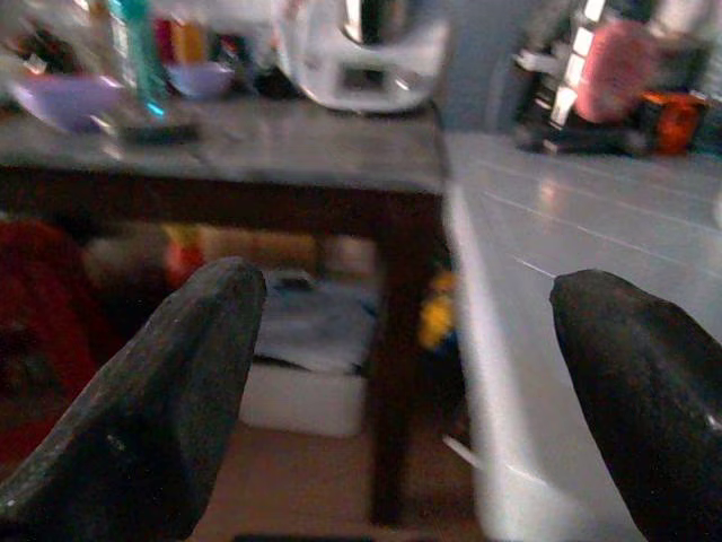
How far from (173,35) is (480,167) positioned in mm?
844

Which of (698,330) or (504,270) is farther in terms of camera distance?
(504,270)

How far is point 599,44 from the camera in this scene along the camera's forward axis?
690 mm

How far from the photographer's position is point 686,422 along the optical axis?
0.061 meters

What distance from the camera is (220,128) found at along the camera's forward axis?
735mm

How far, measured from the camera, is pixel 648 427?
6.9 cm

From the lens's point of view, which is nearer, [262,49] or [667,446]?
[667,446]

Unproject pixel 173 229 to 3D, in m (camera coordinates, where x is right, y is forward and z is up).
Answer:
(-0.484, 1.185, 0.091)

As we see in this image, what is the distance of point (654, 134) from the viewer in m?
0.695

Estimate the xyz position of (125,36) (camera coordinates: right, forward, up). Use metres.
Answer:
(-0.445, 0.866, 0.434)

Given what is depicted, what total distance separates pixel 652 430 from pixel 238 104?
39.59 inches

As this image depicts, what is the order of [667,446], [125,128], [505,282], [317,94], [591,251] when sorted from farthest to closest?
[317,94] → [125,128] → [591,251] → [505,282] → [667,446]

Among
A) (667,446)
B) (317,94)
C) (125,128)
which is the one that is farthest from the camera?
(317,94)

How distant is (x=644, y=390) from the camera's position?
69 mm

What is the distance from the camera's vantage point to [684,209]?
45.8cm

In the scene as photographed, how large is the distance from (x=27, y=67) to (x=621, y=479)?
107.6 centimetres

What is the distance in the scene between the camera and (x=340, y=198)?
556mm

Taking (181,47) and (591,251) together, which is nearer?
(591,251)

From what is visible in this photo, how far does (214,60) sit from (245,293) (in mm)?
1171

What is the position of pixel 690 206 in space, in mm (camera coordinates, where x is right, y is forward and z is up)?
(342, 466, 60)

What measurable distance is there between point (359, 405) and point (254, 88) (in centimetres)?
78.8

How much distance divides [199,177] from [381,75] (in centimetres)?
46.4

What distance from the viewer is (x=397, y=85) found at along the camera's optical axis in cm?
85.5
